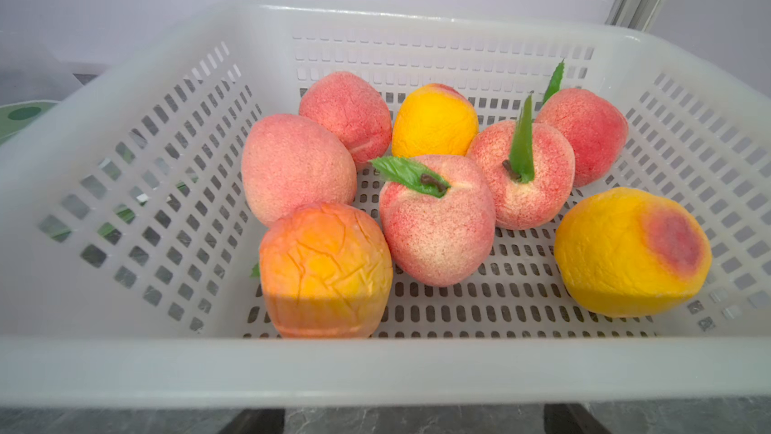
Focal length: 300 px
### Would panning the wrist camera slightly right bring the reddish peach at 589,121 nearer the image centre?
yes

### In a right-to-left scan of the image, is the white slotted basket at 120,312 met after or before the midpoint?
after

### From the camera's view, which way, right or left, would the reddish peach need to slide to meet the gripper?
left

